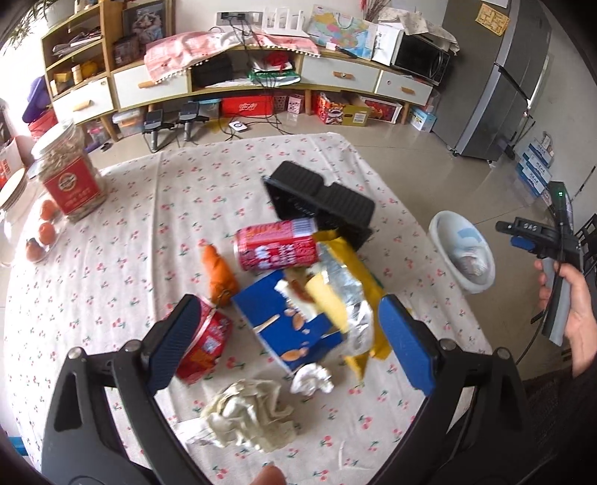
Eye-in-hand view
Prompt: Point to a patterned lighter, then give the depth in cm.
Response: No patterned lighter in view, so I can't say.

Prompt: Where in the image do you see a red can, and how far from the camera (in cm)?
Response: (276, 244), 22.8 cm

Prompt: distance camera point (375, 387)
Response: 19.5 cm, roughly.

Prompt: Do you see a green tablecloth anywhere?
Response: no

Prompt: If I'm looking through this camera, how far away is the orange wrapper at (220, 272)?
Response: Maybe 23.8 cm.

Prompt: Point to a black tray, then give the depth in cm.
Response: (321, 198), 20.0 cm

Prompt: Find the depth of the cherry-print tablecloth at (149, 209).
Response: Maybe 29.0 cm.

